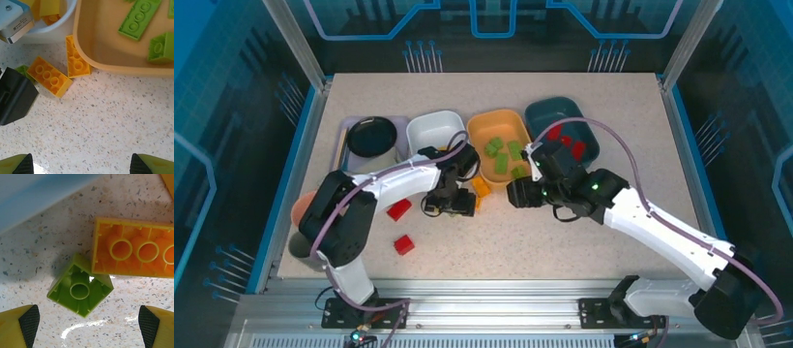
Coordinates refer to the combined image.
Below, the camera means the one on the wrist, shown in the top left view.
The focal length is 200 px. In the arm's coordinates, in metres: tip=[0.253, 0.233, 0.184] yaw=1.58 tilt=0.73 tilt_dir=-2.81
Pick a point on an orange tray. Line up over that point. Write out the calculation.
Orange tray: at (138, 70)
Where the gripper would land: (118, 146)
Gap right in the image ≈ 0.032 m
Gap up in the image ≈ 0.080 m
Image right, in the arm's axes = (cos(yaw), sin(yaw)) = (cos(1.58), sin(1.58)) = (-0.009, 1.000)
Image up, in the arm's axes = (-sin(yaw), cos(yaw)) = (-1.000, -0.009)
Move = gap right * image right + gap up * image up = 0.032 * (-0.009, 1.000) + 0.080 * (-1.000, -0.009) = (-0.080, 0.031) m
Target = tip + move = (0.253, 0.233) + (-0.080, 0.031) = (0.173, 0.264) m
Length of the move = sqrt((-0.080)^2 + 0.031^2) = 0.086 m
Lined up before the move (within 0.02 m)? 0.086 >= 0.02, so no
